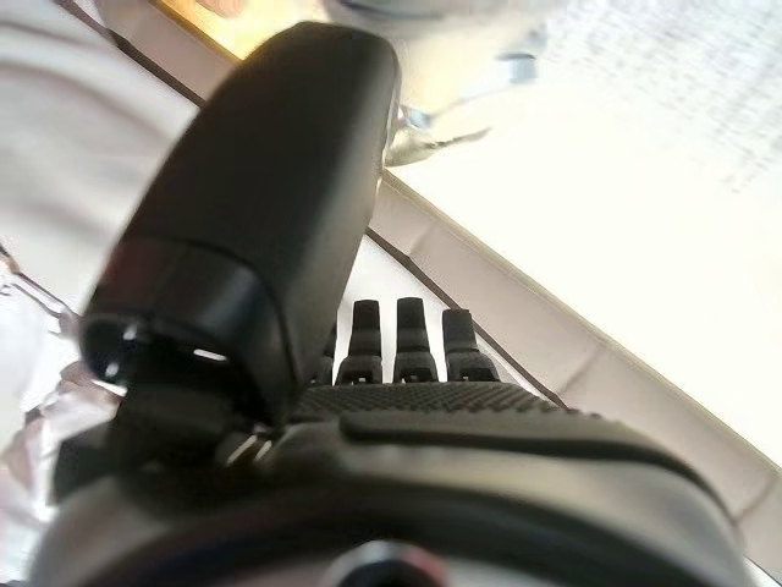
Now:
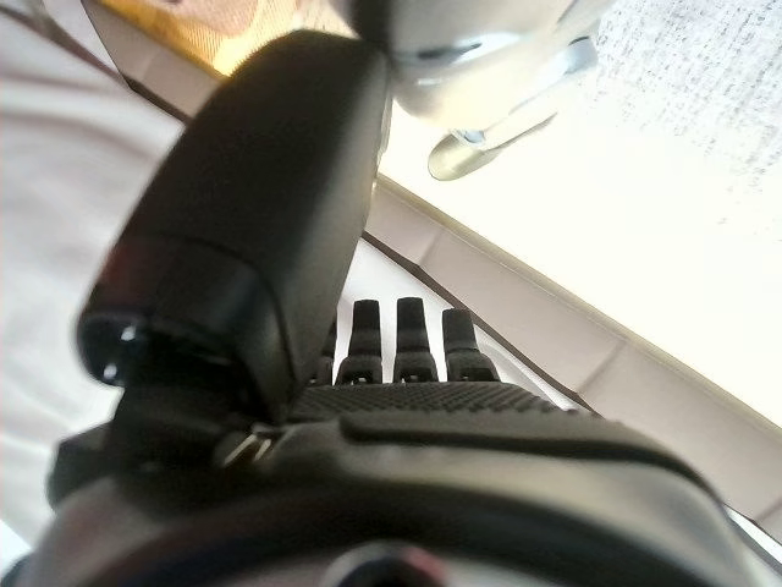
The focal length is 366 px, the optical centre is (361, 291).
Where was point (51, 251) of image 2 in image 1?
[12, 199]
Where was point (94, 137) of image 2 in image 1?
[72, 88]
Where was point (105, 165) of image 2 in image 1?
[81, 117]
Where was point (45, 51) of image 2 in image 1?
out of view
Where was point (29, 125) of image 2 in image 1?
[5, 68]
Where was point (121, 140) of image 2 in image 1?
[101, 94]
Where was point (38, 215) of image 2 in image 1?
out of view
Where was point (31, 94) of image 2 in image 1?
[10, 38]
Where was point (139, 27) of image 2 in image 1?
out of view
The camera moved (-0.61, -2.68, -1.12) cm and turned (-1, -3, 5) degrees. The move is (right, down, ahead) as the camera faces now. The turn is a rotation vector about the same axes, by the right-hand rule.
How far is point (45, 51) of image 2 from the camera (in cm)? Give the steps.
Match in image 1: out of view, so can't triangulate
Depth by eye: about 49.5 cm
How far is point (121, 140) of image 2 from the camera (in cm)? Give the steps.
Match in image 1: (101, 94)
Lens distortion: small
With the camera's turn undone = (101, 94) rotated by (1, 3, -5) degrees = (111, 115)
Disparity in y = 115 - 140 = -25 px
Pixels from centre = 115 - 291 = -176 px
Depth = (focal length * move down - pixels from centre * move ahead) / disparity = (366 * (-2.68) - (-176) * (-1.12)) / (-25) = (-980.88 - 197.12) / (-25) = -1178 / (-25) = 47.1 cm
